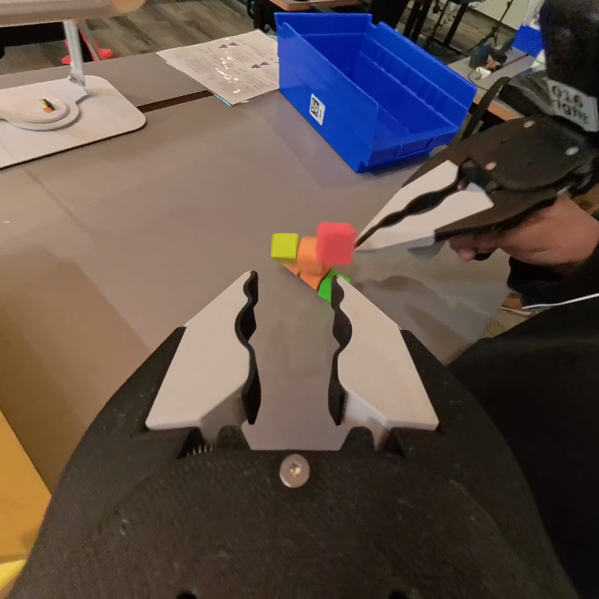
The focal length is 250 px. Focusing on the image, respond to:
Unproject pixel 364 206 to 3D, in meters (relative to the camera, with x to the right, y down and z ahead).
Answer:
(0.099, -0.142, 0.382)

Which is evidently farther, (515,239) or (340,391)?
(515,239)

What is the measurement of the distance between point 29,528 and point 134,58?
0.690m

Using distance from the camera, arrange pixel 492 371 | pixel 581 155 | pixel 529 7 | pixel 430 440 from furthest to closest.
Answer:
pixel 529 7, pixel 492 371, pixel 581 155, pixel 430 440

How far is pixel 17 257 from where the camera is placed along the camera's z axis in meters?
0.261

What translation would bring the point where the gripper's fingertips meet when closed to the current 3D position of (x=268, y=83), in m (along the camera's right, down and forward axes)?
(-0.063, -0.418, 0.350)

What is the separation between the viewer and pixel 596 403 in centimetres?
15.5

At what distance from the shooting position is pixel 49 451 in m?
0.193

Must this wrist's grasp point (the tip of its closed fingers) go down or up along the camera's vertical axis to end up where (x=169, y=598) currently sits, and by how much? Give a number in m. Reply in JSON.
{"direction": "down", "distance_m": 0.058}

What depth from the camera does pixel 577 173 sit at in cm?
16.3

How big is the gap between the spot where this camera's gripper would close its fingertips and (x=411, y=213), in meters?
0.132

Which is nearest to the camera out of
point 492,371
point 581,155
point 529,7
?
point 581,155

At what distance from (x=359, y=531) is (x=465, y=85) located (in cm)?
58.0

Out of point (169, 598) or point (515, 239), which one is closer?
point (169, 598)

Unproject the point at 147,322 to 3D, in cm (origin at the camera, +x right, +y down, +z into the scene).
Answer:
(-15.2, 2.3, 25.1)

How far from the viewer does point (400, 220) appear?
219mm

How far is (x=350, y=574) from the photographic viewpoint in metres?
0.038

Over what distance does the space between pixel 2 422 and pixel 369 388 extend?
0.923 ft

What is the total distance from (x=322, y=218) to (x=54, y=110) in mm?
407

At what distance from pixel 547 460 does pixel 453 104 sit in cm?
51.2

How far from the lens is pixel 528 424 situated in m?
0.182

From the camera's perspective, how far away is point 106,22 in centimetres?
251.2

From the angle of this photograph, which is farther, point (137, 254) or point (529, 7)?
point (529, 7)

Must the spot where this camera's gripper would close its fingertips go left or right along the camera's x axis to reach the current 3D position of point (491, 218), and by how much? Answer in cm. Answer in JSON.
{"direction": "right", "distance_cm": 13.3}

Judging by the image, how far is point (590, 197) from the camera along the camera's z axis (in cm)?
191.5

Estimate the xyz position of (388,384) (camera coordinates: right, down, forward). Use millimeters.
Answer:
(26, 25, 72)

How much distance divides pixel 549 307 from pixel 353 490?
0.970 ft
